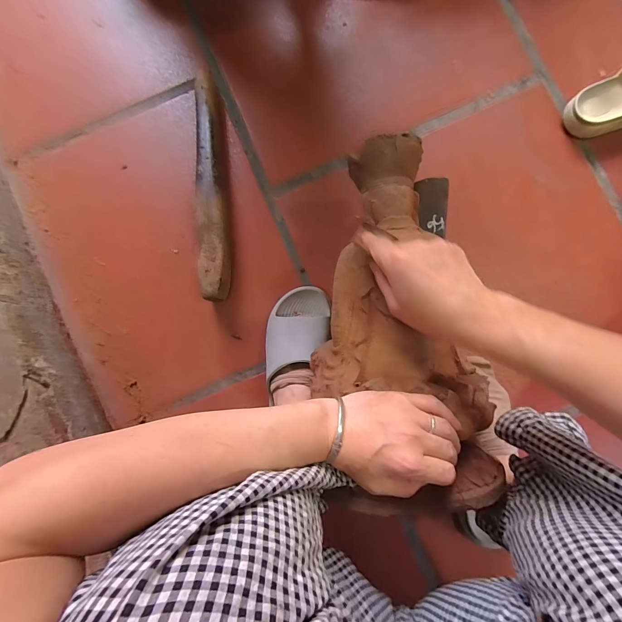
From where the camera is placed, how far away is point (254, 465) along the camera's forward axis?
0.241 metres

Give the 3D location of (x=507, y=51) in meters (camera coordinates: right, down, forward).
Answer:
(0.340, -0.450, 0.574)

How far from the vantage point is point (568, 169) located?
536 mm

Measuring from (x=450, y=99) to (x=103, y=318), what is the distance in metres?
0.723

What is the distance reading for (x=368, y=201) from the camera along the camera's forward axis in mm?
379

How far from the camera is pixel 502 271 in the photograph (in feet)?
1.722

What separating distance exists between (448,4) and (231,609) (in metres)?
0.838

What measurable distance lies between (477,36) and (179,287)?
67.6 cm

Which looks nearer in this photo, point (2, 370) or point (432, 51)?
point (2, 370)

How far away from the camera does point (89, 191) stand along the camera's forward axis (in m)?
0.603

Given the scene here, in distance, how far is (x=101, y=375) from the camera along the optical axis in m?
0.562

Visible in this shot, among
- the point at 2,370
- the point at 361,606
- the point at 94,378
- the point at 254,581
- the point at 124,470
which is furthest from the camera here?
the point at 94,378

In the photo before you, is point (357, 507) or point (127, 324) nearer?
point (357, 507)

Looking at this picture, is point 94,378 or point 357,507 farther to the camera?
point 94,378

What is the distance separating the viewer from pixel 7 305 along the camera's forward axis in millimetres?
498

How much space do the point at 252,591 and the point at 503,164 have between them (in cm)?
64.7

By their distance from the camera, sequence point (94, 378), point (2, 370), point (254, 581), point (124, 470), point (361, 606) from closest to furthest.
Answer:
point (254, 581), point (124, 470), point (361, 606), point (2, 370), point (94, 378)

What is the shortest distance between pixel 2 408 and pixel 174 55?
2.153 ft

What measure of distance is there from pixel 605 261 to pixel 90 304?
853 mm

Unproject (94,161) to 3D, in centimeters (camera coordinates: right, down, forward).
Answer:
(-39.4, -27.2, 60.2)

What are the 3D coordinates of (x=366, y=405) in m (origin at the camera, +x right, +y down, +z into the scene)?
(0.050, 0.086, 0.299)

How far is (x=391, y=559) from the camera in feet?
1.717

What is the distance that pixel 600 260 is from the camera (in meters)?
0.523
